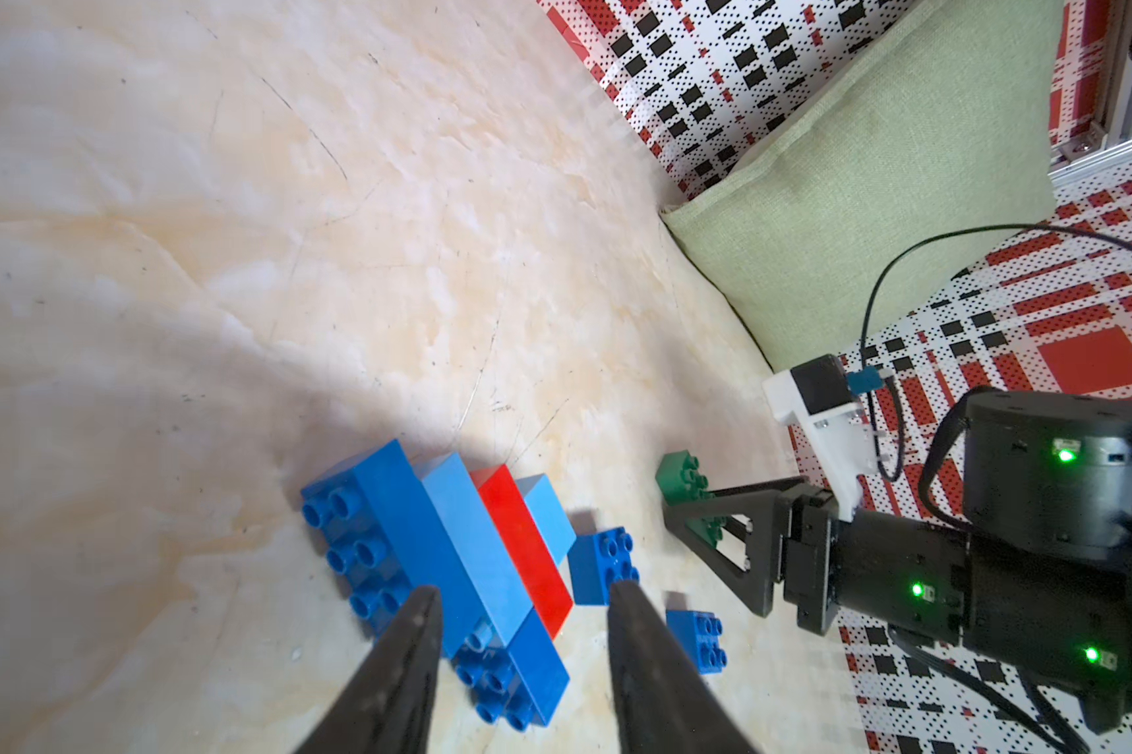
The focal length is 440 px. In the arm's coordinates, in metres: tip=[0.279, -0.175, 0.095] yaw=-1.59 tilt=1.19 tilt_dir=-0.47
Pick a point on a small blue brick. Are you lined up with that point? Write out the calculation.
Small blue brick: at (518, 678)
Spot straight below the gripper: (332, 614)
Gap right in the picture ≈ 0.058 m
Gap up in the picture ≈ -0.019 m
Picture right, in the arm's axes = (cos(yaw), sin(yaw)) = (cos(-1.59), sin(-1.59)) = (-0.019, -1.000)
Picture up, in the arm's axes = (-sin(yaw), cos(yaw)) = (1.000, -0.019)
Move = gap right × picture right + gap up × picture up = 0.058 × (-0.019, -1.000) + (-0.019) × (1.000, -0.019) = (-0.020, -0.058) m
New position = tip + move = (0.279, -0.175) + (-0.020, -0.058) = (0.259, -0.233) m
Length of the move = √((-0.020)² + (-0.058)²) = 0.061 m
Lined up (within 0.02 m)? 0.061 ≥ 0.02, so no
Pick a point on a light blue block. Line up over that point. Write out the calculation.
Light blue block: at (444, 475)
Spot straight below the gripper: (332, 614)
Gap right in the picture ≈ 0.016 m
Gap up in the picture ≈ 0.039 m
Picture right, in the arm's axes = (cos(yaw), sin(yaw)) = (cos(-1.59), sin(-1.59)) = (-0.019, -1.000)
Picture up, in the arm's axes = (-sin(yaw), cos(yaw)) = (1.000, -0.019)
Move = gap right × picture right + gap up × picture up = 0.016 × (-0.019, -1.000) + 0.039 × (1.000, -0.019) = (0.039, -0.017) m
New position = tip + move = (0.279, -0.175) + (0.039, -0.017) = (0.318, -0.192) m
Length of the move = √(0.039² + (-0.017)²) = 0.043 m
Lined up before the move (within 0.02 m)? 0.043 ≥ 0.02, so no
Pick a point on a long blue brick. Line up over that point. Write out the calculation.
Long blue brick: at (368, 505)
Spot straight below the gripper: (332, 614)
Gap right in the picture ≈ -0.010 m, after correcting for the viewing angle (in raw pixels, the point is right of the landing spot)
Gap up in the picture ≈ 0.026 m
Picture right, in the arm's axes = (cos(yaw), sin(yaw)) = (cos(-1.59), sin(-1.59)) = (-0.019, -1.000)
Picture up, in the arm's axes = (-sin(yaw), cos(yaw)) = (1.000, -0.019)
Move = gap right × picture right + gap up × picture up = -0.010 × (-0.019, -1.000) + 0.026 × (1.000, -0.019) = (0.026, 0.010) m
New position = tip + move = (0.279, -0.175) + (0.026, 0.010) = (0.305, -0.165) m
Length of the move = √(0.026² + 0.010²) = 0.028 m
Lined up before the move (within 0.02 m)? 0.028 ≥ 0.02, so no
